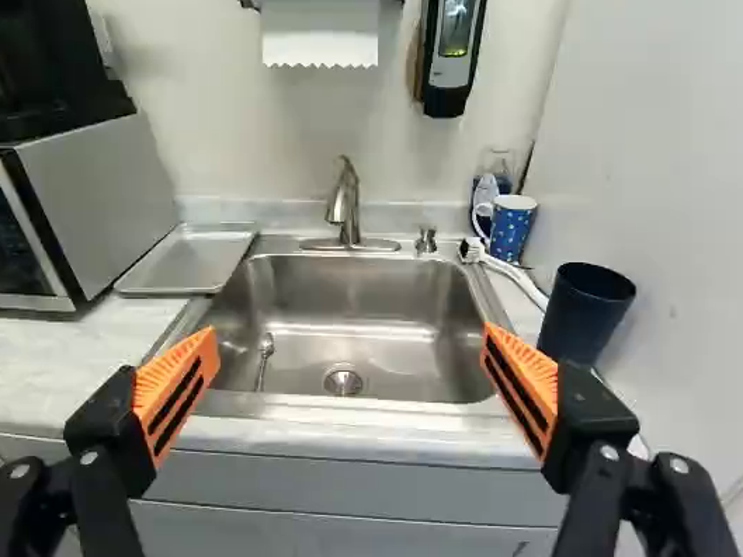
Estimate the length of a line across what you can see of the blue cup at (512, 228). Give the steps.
True size ≈ 7.5 cm
Edges: (492, 226), (528, 230)
Size in the image = √((528 − 492)² + (230 − 226)²) = 36 px
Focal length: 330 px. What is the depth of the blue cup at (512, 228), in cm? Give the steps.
Distance from the camera = focal length × true size / size in the image = 330 × 7.5 / 36 = 68.8 cm
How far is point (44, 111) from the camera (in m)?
0.55
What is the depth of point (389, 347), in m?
0.84
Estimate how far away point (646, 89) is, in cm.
43.3
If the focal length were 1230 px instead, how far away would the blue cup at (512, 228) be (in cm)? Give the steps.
Distance from the camera = focal length × true size / size in the image = 1230 × 7.5 / 36 = 256.2 cm
